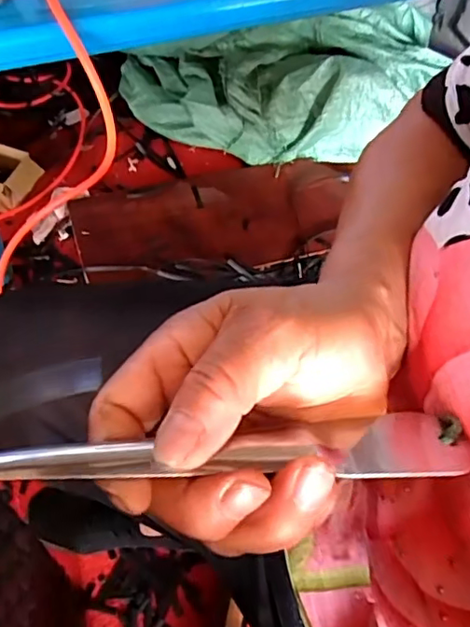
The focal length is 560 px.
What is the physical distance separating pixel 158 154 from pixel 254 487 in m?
0.99

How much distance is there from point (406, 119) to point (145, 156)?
0.81 m

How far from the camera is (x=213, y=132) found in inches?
41.45

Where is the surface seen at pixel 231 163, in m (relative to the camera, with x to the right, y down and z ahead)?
(-0.012, -0.313, 1.123)

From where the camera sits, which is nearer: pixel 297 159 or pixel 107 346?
pixel 107 346

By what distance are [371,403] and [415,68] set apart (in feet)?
3.27

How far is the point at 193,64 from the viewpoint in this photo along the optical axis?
1049mm

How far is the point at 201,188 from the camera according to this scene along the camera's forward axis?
1022 mm

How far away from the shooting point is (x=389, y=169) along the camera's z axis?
31.0cm

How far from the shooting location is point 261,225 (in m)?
1.00

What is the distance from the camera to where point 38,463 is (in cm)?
16.8

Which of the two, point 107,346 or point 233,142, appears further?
point 233,142

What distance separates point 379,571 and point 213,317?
0.14m

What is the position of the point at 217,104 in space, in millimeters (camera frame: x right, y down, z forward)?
(-36, -402, 1023)

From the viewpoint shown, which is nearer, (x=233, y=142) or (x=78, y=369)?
(x=78, y=369)

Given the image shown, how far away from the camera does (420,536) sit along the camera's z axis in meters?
0.24

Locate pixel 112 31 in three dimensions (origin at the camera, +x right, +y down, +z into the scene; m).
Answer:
(-0.115, -0.265, 0.486)

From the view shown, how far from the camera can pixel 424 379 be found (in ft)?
0.76

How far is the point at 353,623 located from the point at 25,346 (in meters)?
0.26

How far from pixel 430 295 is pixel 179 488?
126mm

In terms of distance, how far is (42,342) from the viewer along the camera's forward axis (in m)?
0.39
